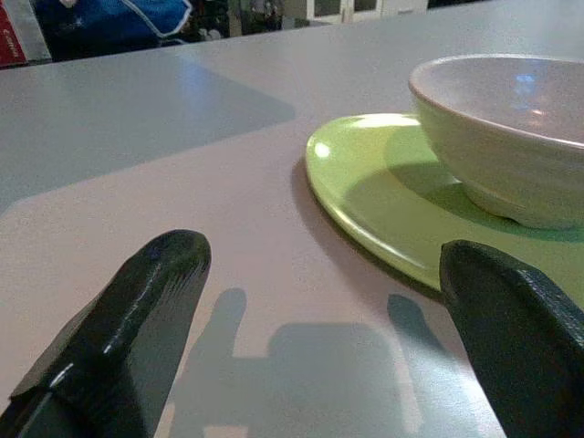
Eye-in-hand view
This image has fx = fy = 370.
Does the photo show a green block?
no
